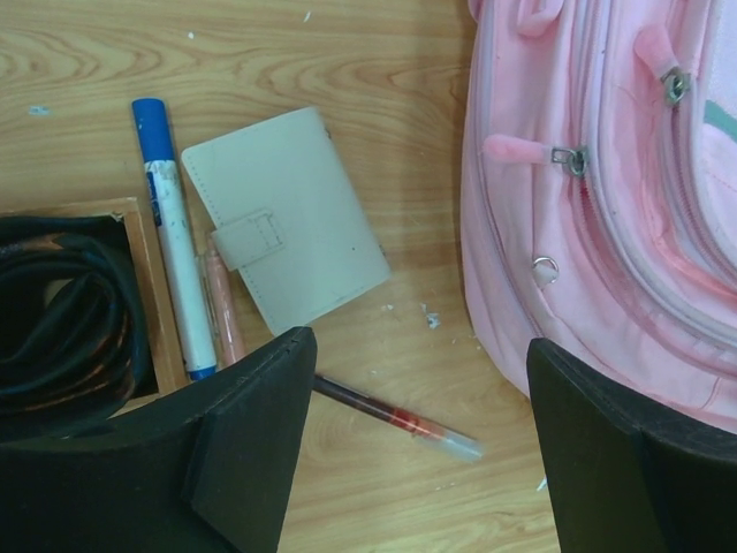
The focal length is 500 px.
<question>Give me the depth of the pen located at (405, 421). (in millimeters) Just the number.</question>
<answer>296</answer>
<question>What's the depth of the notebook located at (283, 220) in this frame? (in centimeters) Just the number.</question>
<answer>26.6</answer>
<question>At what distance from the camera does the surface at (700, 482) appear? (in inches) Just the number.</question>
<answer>2.1</answer>
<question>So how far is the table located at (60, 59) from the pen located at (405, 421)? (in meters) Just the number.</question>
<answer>0.263</answer>
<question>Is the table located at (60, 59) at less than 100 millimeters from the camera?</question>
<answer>No</answer>
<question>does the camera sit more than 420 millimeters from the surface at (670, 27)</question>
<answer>No</answer>
